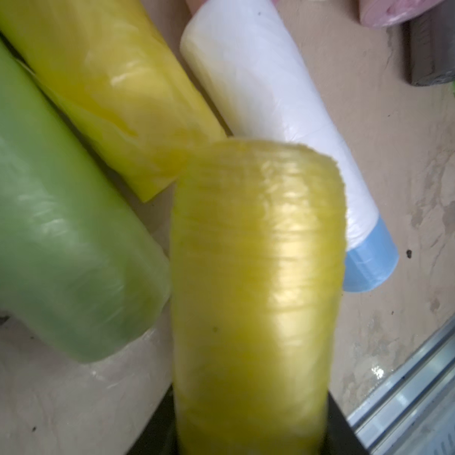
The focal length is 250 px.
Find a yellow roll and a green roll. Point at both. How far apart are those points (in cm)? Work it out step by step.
Yellow roll: pixel (94, 49), depth ≈ 7.7 cm
Green roll: pixel (10, 206), depth ≈ 6.8 cm
Offset in the image plane ≈ 4.8 cm
Depth offset = 7.7 - 6.8 = 0.9 cm
Straight-line distance = √(offset in the image plane² + depth offset²) = √(4.8² + 0.9²) = 4.9 cm
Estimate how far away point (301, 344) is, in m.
0.053
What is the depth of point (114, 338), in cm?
8.4
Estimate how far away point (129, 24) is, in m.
0.079
